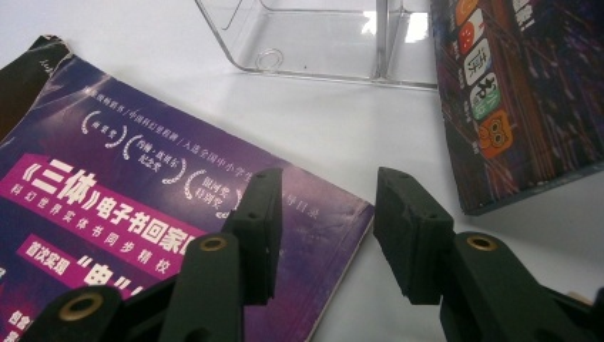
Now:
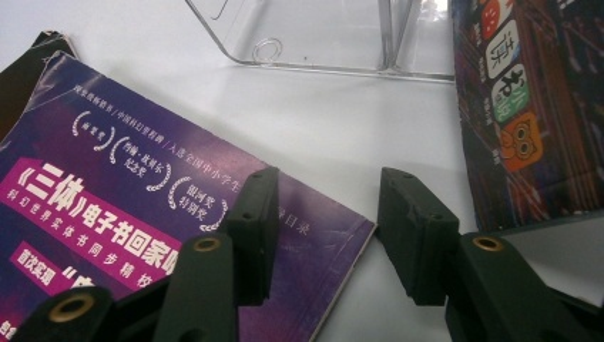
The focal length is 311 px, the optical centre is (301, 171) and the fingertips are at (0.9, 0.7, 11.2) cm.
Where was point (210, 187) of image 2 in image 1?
[224, 179]
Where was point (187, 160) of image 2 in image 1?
[201, 155]
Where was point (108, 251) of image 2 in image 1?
[125, 240]
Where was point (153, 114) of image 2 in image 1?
[165, 114]
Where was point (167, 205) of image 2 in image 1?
[183, 196]
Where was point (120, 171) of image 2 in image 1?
[134, 166]
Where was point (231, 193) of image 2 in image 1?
[245, 183]
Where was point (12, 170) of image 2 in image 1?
[15, 166]
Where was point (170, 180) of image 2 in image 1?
[185, 173]
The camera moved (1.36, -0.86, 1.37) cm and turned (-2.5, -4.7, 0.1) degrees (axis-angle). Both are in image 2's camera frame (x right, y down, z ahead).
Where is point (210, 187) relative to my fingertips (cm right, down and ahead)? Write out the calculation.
In image 1: (224, 179)
Lens distortion: small
With the camera's turn undone = (224, 179) rotated by (2.5, 4.7, -0.1) degrees = (251, 166)
Disparity in x = 251 - 210 = 41 px
Pixels from centre = 251 - 301 = -50 px
Depth = (focal length * move right - pixels from centre * move ahead) / disparity = (311 * 1.36 - (-50) * 1.37) / 41 = (422.96 - (-68.5)) / 41 = 491.46 / 41 = 12.0 cm
Right of the camera = (x - centre x) * depth / focal length = (210 - 301) * 12.0 / 311 = -3.5 cm
Down from the camera = (y - centre y) * depth / focal length = (187 - 171) * 12.0 / 311 = 0.6 cm
Offset = (right, down, depth) - fingertips = (-3.5, 0.6, 12.0) - (0.9, 0.7, 11.2) = (-4.4, -0.1, 0.8) cm
Would closing now pinch that exact spot? maybe
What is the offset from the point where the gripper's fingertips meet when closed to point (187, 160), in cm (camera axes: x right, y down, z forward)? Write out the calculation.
In image 1: (201, 155)
Lens distortion: small
With the camera's turn undone = (201, 155) rotated by (2.5, 4.7, -0.1) degrees = (228, 142)
Disparity in x = 228 - 187 = 41 px
Pixels from centre = 228 - 301 = -73 px
Depth = (focal length * move right - pixels from centre * move ahead) / disparity = (311 * 1.36 - (-73) * 1.37) / 41 = (422.96 - (-100.01)) / 41 = 522.97 / 41 = 12.8 cm
Right of the camera = (x - centre x) * depth / focal length = (187 - 301) * 12.8 / 311 = -4.7 cm
Down from the camera = (y - centre y) * depth / focal length = (160 - 171) * 12.8 / 311 = -0.5 cm
Offset = (right, down, depth) - fingertips = (-4.7, -0.5, 12.8) - (0.9, 0.7, 11.2) = (-5.6, -1.2, 1.6) cm
Would closing now pinch that exact spot? no
